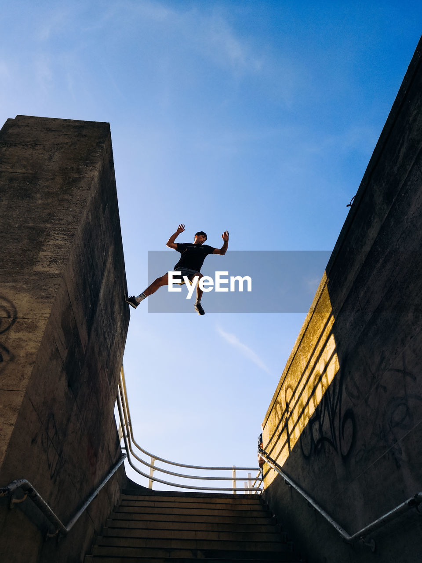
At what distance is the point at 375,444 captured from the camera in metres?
3.85

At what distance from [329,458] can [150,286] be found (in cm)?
348

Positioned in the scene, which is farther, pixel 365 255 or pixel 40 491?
pixel 365 255

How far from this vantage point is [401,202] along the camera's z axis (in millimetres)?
3682

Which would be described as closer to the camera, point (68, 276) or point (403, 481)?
point (403, 481)

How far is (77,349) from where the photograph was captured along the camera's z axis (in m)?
4.38

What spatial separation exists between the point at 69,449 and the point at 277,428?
4.33 metres

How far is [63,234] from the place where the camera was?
4031 mm

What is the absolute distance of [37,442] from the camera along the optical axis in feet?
11.5

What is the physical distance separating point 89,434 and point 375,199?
4.66m

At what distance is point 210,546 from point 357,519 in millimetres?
2430

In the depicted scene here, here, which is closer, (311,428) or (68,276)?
(68,276)

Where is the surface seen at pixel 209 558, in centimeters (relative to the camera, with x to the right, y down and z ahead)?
(-3, 372, 516)

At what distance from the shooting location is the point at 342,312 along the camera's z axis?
4.85 m

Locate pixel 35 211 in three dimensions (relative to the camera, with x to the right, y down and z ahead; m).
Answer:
(-1.92, -0.77, 4.21)

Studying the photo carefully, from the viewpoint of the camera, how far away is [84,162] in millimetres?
4695

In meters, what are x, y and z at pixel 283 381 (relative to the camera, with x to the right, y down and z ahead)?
(1.35, 1.86, 7.14)

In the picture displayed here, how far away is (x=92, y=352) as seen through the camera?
5.00 meters

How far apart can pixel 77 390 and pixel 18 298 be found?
1498 millimetres

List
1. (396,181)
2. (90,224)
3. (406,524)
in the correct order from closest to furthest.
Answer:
(406,524)
(396,181)
(90,224)

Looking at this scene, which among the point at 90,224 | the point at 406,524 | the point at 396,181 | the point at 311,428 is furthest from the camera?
the point at 311,428

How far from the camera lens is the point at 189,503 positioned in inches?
277

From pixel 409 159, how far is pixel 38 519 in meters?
4.87
